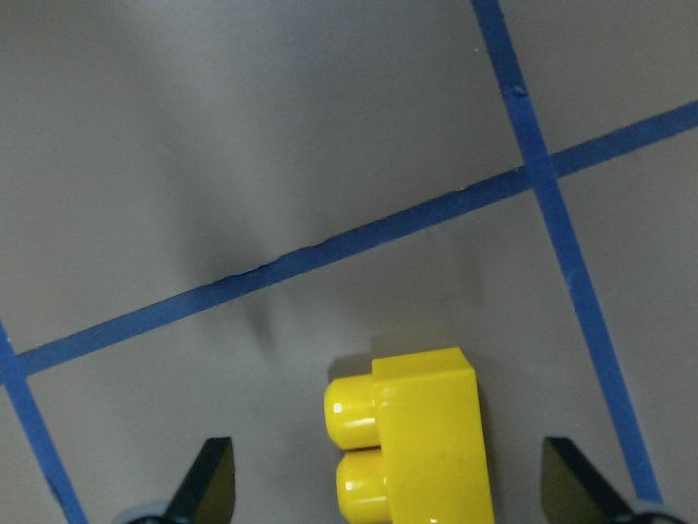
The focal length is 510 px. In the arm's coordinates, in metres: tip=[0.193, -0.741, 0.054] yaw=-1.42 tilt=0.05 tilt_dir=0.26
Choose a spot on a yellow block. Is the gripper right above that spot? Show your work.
Yellow block: at (409, 437)
Spot straight below the gripper: (386, 414)
Offset right in the image ≈ 0.009 m
Offset up in the image ≈ -0.009 m
Image right, in the arm's axes = (cos(yaw), sin(yaw)) = (cos(-1.42), sin(-1.42)) = (0.150, -0.989)
Image up, in the arm's axes = (-sin(yaw), cos(yaw)) = (0.989, 0.150)
Move = offset right × image right + offset up × image up = 0.009 × (0.150, -0.989) + (-0.009) × (0.989, 0.150) = (-0.008, -0.010) m
Goal = tip + move = (0.193, -0.741) + (-0.008, -0.010) = (0.185, -0.751) m
Length of the move = √((-0.008)² + (-0.010)²) = 0.013 m
Lined up (within 0.02 m)? 0.013 < 0.02, so yes
